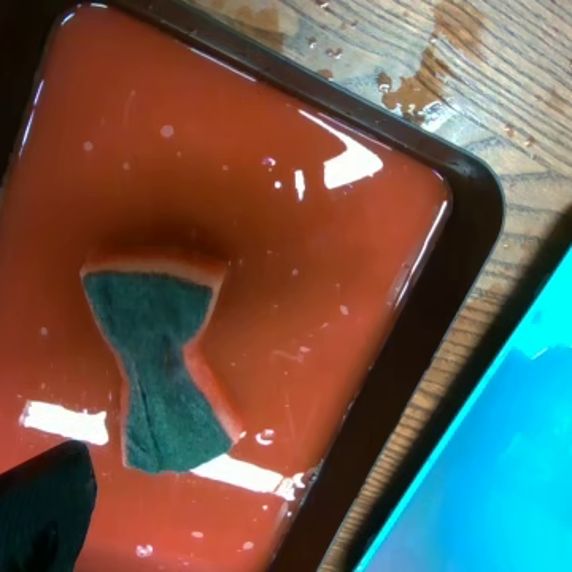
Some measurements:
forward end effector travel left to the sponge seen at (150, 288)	10.1 centimeters
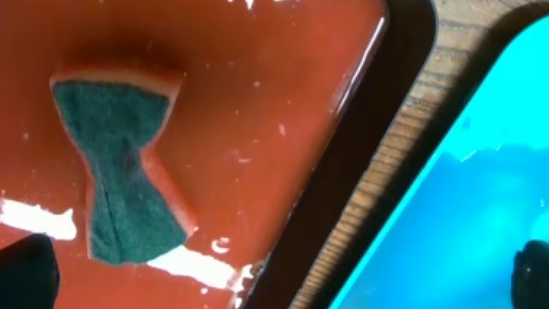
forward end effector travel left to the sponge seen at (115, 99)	10.2 centimeters
